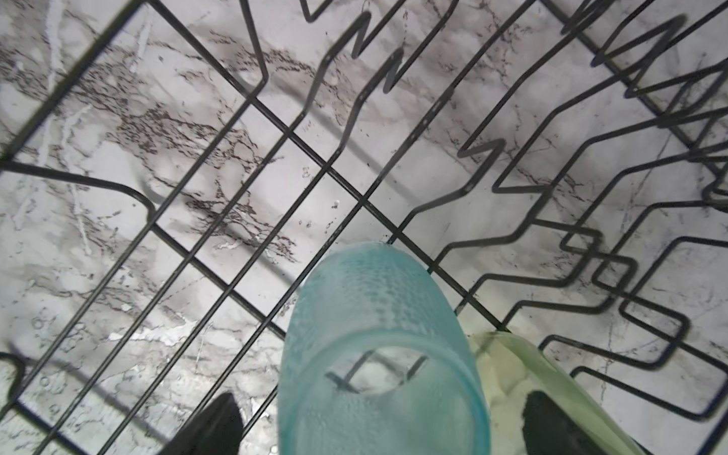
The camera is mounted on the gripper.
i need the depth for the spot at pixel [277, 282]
20.4cm
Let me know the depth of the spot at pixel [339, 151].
20.2cm
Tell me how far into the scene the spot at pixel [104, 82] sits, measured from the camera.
19.8cm
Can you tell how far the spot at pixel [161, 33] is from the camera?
19.8cm
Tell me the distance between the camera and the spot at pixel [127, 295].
20.2cm
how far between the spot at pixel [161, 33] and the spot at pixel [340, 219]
14.3cm
